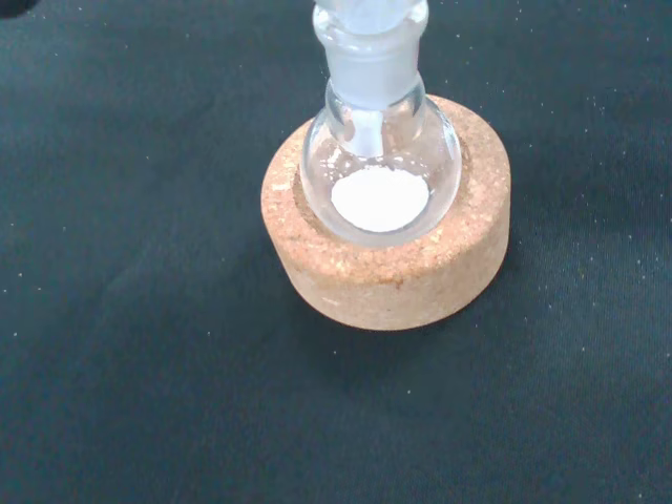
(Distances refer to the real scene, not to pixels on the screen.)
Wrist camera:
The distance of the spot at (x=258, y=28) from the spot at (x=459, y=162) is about 16cm.
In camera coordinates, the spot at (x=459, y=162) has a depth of 20cm.
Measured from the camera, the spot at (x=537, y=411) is 18cm away.
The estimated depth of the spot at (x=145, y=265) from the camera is 24cm.
